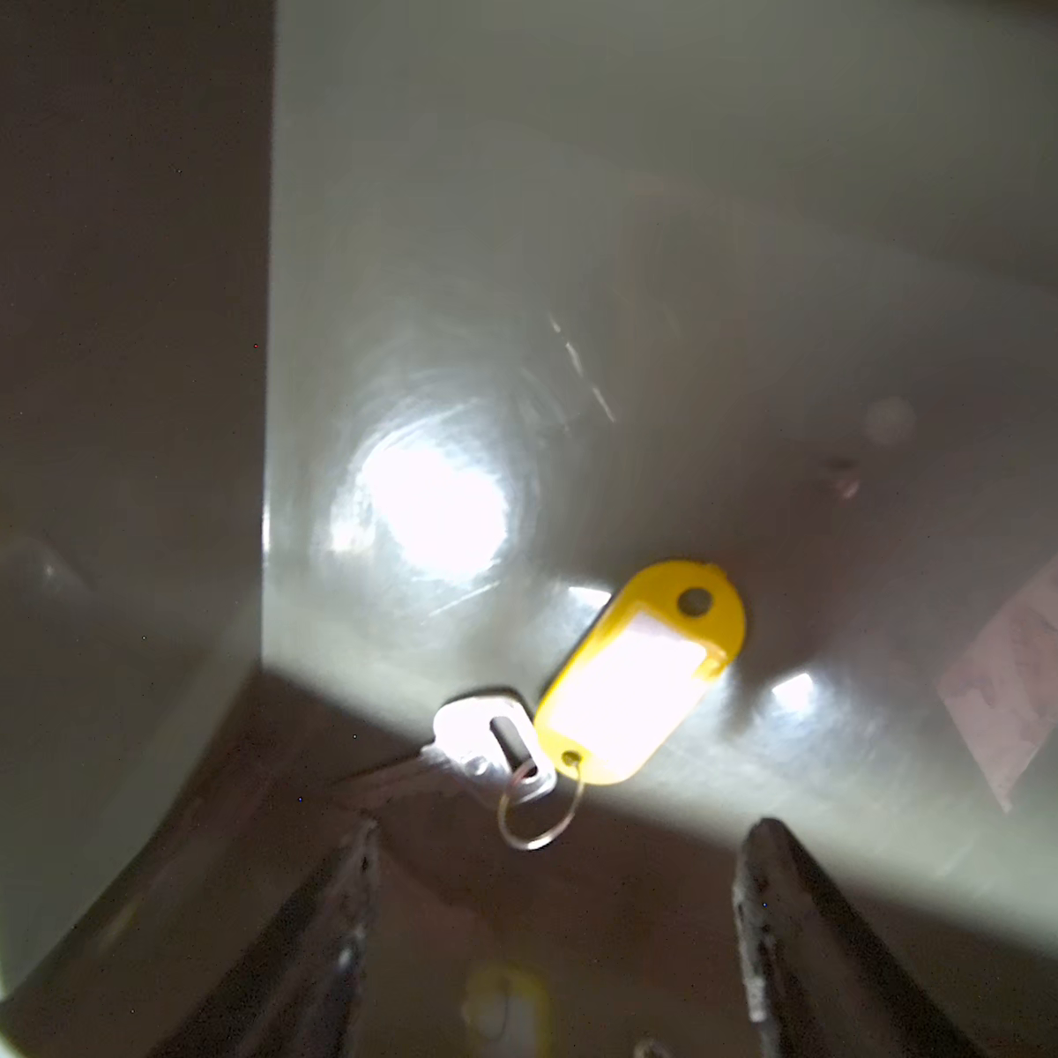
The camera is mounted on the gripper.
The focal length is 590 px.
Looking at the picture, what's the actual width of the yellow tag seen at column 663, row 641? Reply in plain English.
To fit around the yellow tag seen at column 663, row 641, the fingers should spread 2.2 cm.

